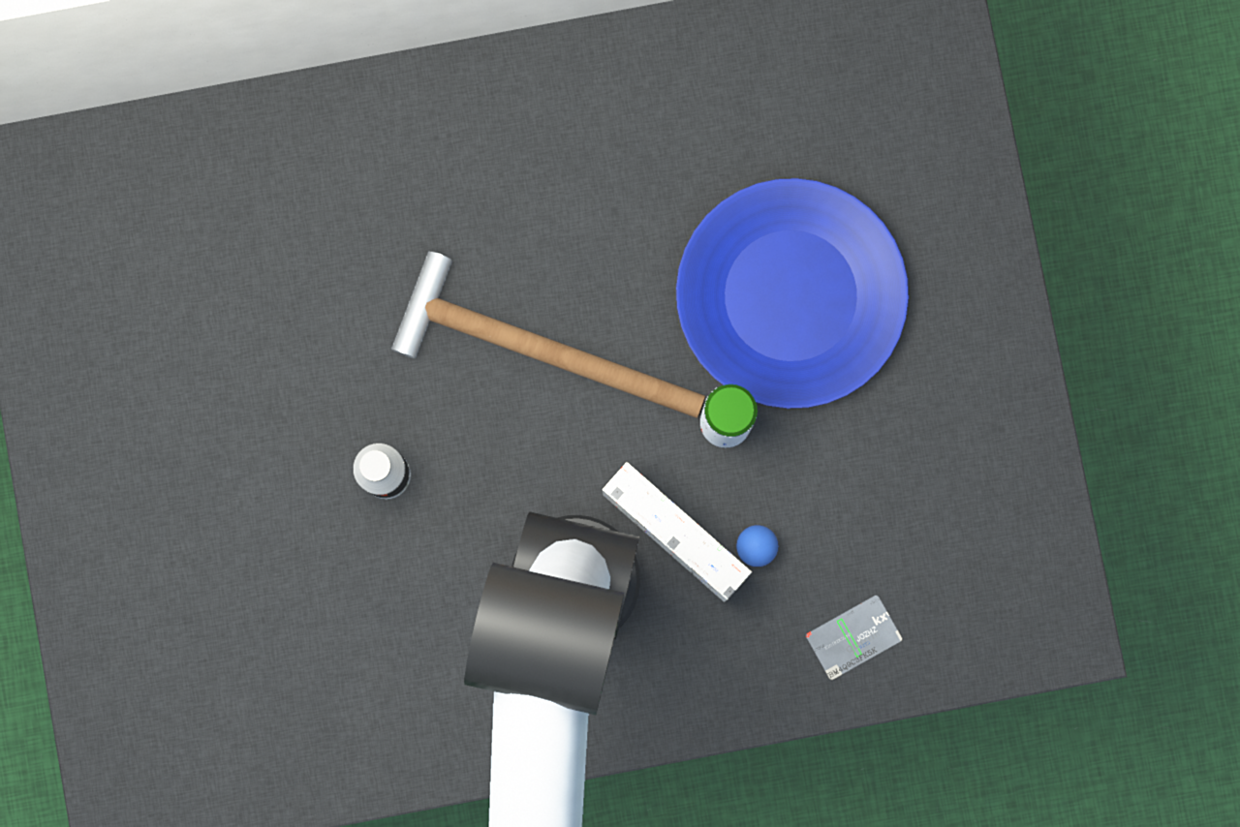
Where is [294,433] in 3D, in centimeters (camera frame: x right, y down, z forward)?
(-34.0, 2.1, 263.8)

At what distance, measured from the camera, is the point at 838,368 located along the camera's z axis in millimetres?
2631

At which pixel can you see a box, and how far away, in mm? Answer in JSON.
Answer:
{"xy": [675, 532], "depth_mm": 2541}

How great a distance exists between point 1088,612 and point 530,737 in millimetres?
793

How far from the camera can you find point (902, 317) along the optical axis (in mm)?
2625

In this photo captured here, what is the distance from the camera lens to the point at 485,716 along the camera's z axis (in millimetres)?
2608

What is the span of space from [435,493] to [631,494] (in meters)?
0.221

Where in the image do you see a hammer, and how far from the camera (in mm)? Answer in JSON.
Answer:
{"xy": [525, 343], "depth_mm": 2621}

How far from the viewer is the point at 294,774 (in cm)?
260.3

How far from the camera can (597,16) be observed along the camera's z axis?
105.55 inches

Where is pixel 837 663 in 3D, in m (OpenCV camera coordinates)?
(0.226, 0.260, 2.612)

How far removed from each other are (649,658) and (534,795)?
539 millimetres

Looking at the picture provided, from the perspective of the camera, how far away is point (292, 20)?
8.158ft

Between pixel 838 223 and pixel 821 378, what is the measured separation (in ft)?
0.542

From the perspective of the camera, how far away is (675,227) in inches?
104.67

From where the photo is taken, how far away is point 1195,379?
332.3 cm
